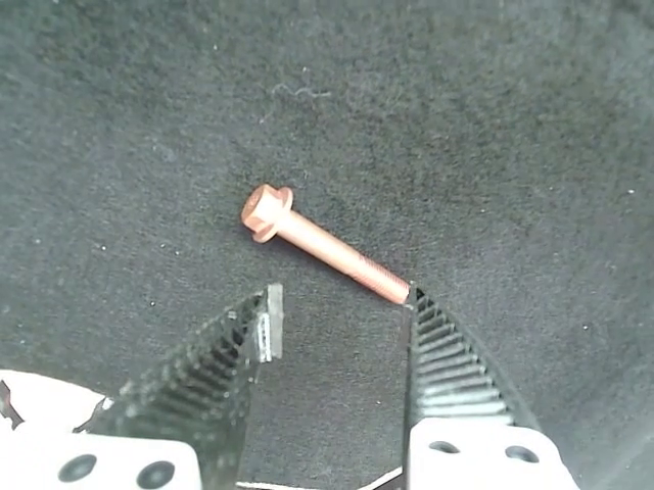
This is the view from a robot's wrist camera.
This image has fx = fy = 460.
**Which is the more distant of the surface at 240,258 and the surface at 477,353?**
The surface at 240,258 is further away.

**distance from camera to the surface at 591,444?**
It's roughly 22.0 centimetres from the lens.

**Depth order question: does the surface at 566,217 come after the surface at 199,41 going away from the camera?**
Yes.

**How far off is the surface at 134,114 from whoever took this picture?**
The camera is 14.5 centimetres from the surface at 134,114.

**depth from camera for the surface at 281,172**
The depth is 15.4 centimetres.

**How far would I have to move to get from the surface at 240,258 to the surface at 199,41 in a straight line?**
Estimated: 7.2 centimetres.

